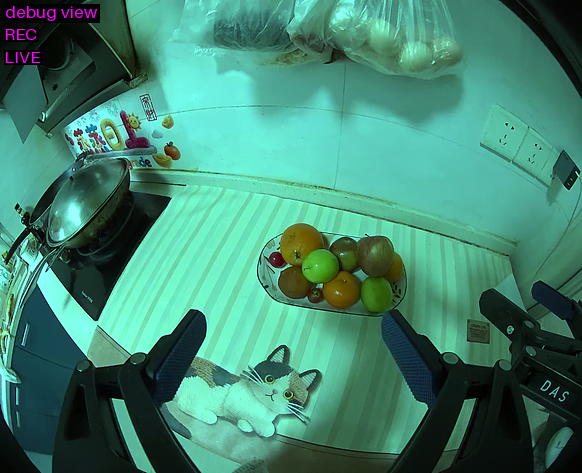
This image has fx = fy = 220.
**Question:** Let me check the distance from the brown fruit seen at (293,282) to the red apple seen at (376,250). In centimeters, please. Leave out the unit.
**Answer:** 13.5

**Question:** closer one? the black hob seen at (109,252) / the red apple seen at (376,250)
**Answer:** red apple

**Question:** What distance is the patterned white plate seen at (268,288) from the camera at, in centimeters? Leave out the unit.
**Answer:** 37.5

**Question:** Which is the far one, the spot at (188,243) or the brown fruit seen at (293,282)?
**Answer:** spot at (188,243)

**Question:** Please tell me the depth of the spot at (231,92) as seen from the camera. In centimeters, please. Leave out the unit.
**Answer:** 34.3

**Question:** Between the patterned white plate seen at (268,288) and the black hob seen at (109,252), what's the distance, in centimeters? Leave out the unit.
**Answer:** 44.4

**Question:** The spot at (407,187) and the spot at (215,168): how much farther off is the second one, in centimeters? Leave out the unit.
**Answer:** 12.0

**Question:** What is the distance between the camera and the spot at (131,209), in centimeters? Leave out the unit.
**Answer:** 47.5

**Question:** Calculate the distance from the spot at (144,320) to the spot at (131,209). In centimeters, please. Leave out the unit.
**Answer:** 30.1

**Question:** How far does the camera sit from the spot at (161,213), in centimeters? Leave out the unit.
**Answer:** 52.7

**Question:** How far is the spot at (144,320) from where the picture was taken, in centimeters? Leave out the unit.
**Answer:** 36.4

